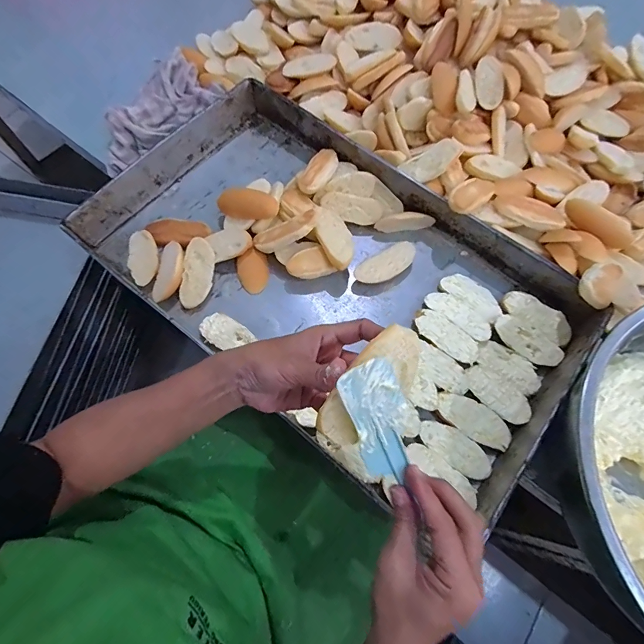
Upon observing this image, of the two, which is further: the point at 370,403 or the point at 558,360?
the point at 558,360

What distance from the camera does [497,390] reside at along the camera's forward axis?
448mm

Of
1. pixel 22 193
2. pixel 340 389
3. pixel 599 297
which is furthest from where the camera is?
pixel 22 193

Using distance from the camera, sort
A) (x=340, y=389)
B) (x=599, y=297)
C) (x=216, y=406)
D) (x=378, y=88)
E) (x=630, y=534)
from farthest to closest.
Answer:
(x=378, y=88) > (x=599, y=297) > (x=630, y=534) > (x=216, y=406) > (x=340, y=389)

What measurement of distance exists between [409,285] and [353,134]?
0.26 metres

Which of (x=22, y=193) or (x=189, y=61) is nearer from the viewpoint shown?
(x=189, y=61)

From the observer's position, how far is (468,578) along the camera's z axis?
0.769ft

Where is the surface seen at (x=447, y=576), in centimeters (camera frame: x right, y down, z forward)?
(8.0, 16.3, 23.4)

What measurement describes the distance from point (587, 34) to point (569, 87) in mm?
98

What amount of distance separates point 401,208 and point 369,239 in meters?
0.06

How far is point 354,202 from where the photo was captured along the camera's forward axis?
529mm

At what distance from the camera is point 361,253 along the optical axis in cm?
54.4

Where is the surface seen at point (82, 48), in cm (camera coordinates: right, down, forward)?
(-63.1, -72.1, 96.7)

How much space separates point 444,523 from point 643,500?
0.34 m

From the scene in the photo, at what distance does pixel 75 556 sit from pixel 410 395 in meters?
0.34

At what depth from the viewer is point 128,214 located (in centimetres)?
54.3

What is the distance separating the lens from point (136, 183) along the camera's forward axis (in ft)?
1.74

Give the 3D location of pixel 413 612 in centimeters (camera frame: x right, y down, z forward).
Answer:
(5.8, 18.6, 23.4)

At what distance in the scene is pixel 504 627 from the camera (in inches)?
35.45

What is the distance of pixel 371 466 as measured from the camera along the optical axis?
25.6cm

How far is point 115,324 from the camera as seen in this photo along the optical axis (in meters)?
0.81

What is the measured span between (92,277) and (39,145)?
4.506 feet

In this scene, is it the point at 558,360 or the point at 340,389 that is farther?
the point at 558,360
